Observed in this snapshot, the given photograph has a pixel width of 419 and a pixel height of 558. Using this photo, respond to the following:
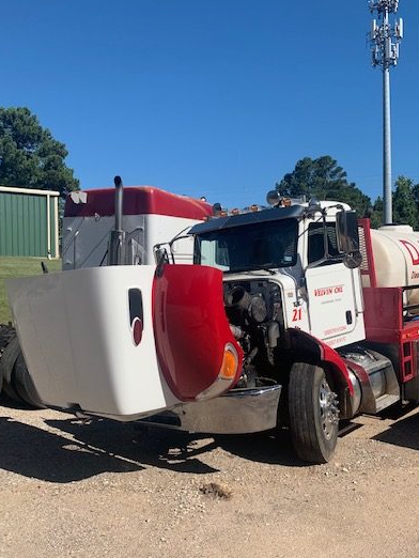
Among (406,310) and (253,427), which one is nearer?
(253,427)

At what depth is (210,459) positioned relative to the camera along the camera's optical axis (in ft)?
19.4

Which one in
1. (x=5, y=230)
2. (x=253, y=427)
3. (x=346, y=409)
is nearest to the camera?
(x=253, y=427)

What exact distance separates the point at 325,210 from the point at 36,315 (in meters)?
3.05

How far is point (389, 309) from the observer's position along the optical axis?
22.6ft

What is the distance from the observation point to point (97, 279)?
4.32 metres

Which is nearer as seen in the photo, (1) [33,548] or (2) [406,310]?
(1) [33,548]

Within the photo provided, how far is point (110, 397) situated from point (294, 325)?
2.05 meters

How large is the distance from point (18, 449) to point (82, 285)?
8.90 feet

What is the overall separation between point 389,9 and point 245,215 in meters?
32.7

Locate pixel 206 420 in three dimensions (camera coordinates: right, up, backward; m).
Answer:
(-0.02, -1.18, -4.95)

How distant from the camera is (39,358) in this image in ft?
16.3

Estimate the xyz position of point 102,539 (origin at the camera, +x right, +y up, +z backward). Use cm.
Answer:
(-76, -185, -424)

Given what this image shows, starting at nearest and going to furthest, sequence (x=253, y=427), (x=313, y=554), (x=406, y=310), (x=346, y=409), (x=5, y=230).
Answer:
(x=313, y=554), (x=253, y=427), (x=346, y=409), (x=406, y=310), (x=5, y=230)

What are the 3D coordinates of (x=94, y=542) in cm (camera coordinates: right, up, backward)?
(-81, -185, -419)

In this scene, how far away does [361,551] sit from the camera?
13.0 feet

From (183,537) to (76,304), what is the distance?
73.1 inches

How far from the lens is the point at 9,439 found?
6.56 meters

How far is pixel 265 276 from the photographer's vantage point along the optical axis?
5816mm

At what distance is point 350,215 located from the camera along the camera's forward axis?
20.3ft

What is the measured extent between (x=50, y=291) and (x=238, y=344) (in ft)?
5.21

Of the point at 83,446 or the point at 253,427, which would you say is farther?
the point at 83,446

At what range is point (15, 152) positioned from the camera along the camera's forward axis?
207 ft
